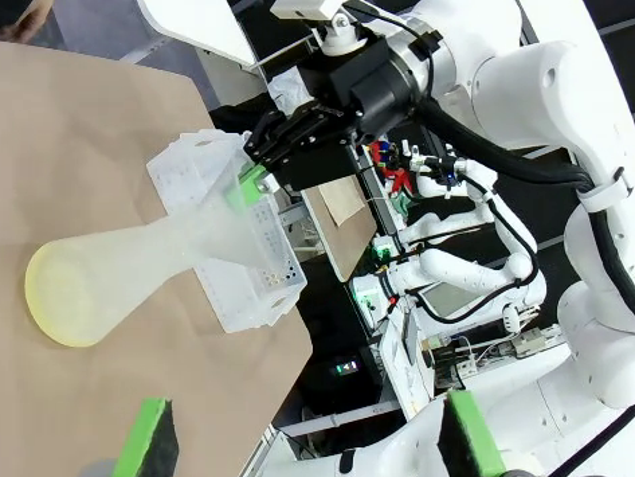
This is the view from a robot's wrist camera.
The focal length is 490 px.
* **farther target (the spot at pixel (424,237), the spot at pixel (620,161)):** the spot at pixel (424,237)
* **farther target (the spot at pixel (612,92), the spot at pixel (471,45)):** the spot at pixel (612,92)
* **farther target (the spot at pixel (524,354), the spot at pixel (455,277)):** the spot at pixel (524,354)
